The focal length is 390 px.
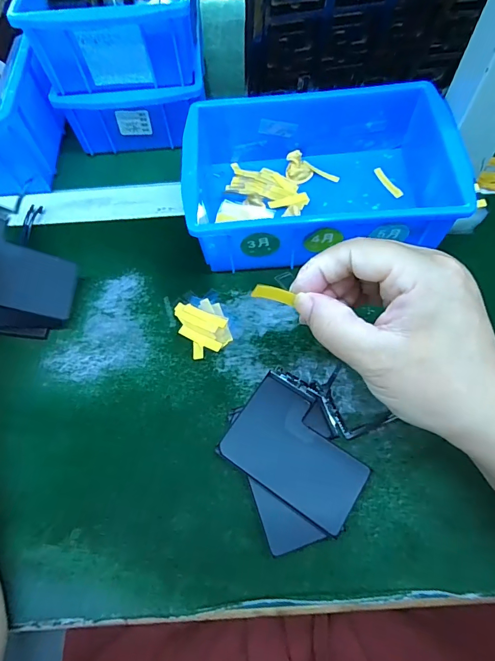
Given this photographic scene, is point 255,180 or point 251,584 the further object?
point 255,180

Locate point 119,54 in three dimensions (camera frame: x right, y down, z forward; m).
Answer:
(-0.103, -0.221, 0.315)

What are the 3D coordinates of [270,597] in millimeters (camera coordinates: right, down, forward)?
(13, 151, 223)

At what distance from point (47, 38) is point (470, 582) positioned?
1.537ft

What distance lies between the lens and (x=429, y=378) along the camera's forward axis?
0.163 meters

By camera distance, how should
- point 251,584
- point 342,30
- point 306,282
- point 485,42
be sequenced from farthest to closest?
point 342,30, point 485,42, point 251,584, point 306,282

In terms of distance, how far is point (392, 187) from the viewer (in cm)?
34.5

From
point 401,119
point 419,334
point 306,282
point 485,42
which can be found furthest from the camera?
point 401,119

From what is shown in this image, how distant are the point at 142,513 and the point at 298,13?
0.363 m

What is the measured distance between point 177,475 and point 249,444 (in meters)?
0.052

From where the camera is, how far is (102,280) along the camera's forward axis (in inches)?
12.76

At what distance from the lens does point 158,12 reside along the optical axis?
0.291 m

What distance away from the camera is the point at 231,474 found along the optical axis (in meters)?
0.255

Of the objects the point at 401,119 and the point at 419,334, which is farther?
the point at 401,119

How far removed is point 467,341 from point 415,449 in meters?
0.121

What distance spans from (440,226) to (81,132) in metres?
0.329

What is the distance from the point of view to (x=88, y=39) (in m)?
0.304

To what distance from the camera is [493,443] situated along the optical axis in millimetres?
168

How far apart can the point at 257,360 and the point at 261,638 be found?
0.745 ft

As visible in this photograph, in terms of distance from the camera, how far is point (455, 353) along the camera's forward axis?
16.0 centimetres

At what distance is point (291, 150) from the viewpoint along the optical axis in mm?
360

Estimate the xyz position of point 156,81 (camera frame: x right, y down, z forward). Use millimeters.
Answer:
(-77, -211, 333)

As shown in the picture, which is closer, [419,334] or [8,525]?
[419,334]
